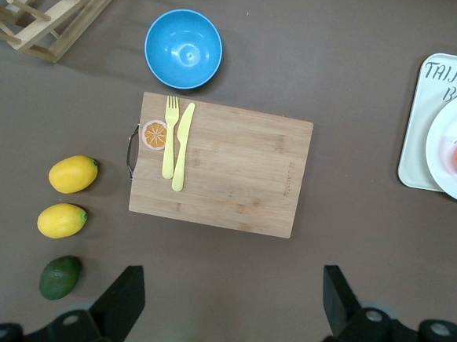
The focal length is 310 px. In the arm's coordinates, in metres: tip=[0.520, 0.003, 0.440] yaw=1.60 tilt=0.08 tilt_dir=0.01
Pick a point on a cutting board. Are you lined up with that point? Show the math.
Cutting board: pixel (246, 155)
Spot straight below the gripper: (248, 152)
Offset right in the picture ≈ -0.003 m
Offset up in the picture ≈ -0.006 m
Picture right, in the arm's axes = (cos(yaw), sin(yaw)) = (cos(1.60), sin(1.60)) = (-0.029, 1.000)
Picture up, in the arm's axes = (-sin(yaw), cos(yaw)) = (-1.000, -0.029)
Move = offset right × picture right + offset up × picture up = -0.003 × (-0.029, 1.000) + (-0.006) × (-1.000, -0.029) = (0.006, -0.003) m
New position = tip + move = (0.520, 0.003) + (0.006, -0.003) = (0.526, 0.000) m
Length of the move = √(0.006² + (-0.003)²) = 0.007 m
Lined up (within 0.02 m)? 0.007 < 0.02, so yes
